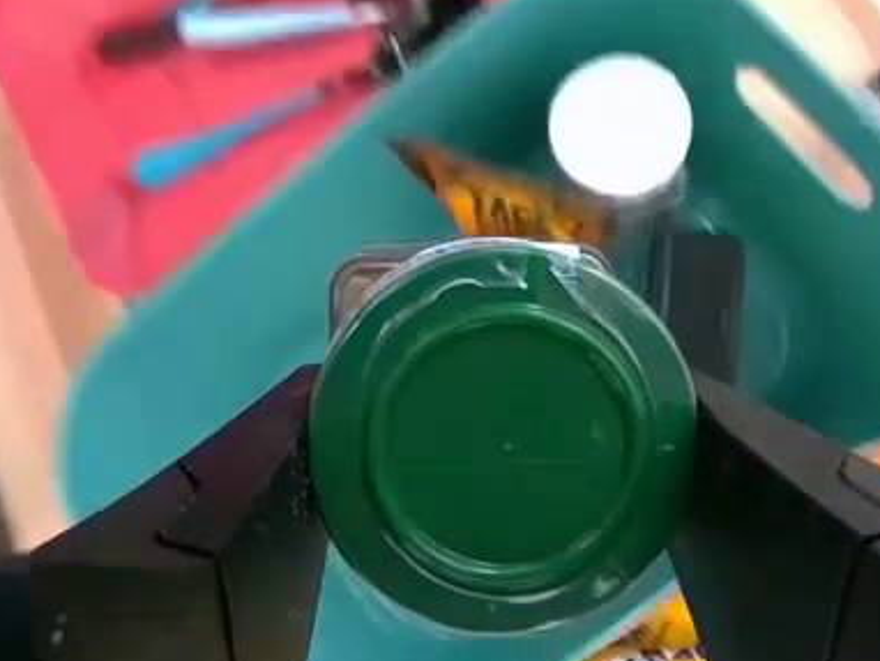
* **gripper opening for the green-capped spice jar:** 4 centimetres
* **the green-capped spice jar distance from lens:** 8 centimetres
